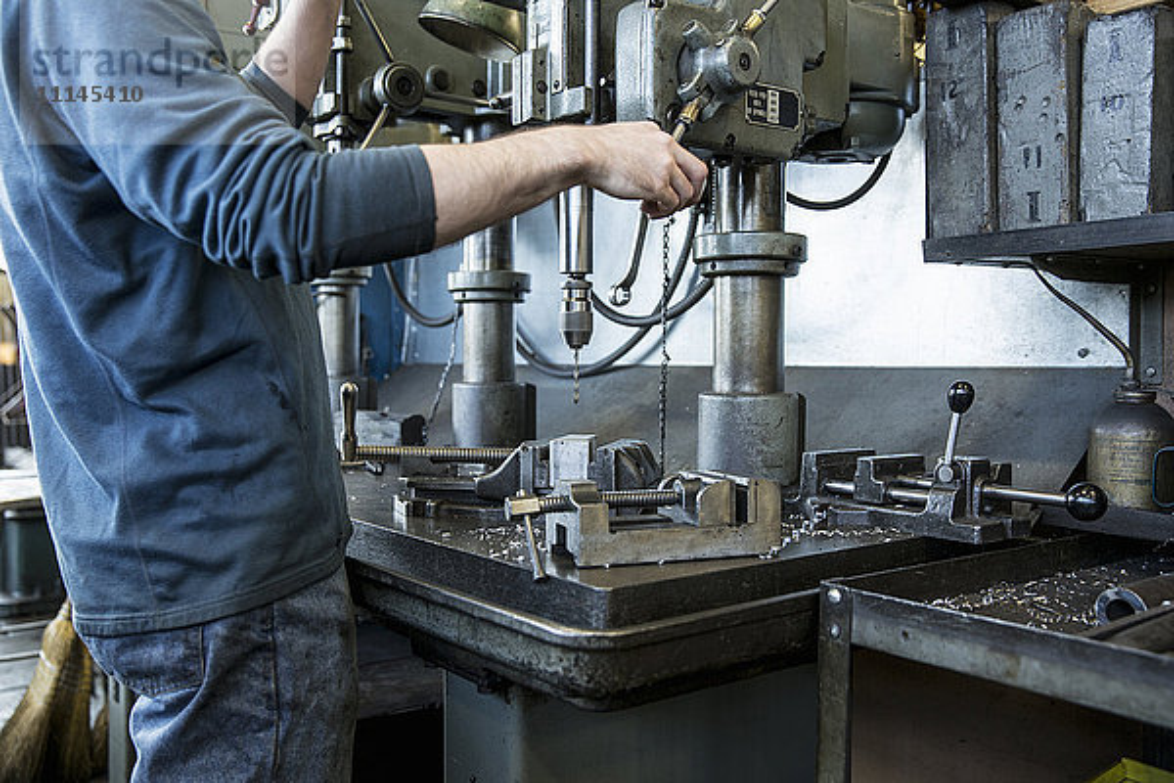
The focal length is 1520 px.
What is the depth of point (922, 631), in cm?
147.6
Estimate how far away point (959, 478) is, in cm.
176.7
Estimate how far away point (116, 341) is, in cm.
148.9
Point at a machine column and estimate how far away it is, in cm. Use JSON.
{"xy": [488, 337], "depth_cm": 242.9}
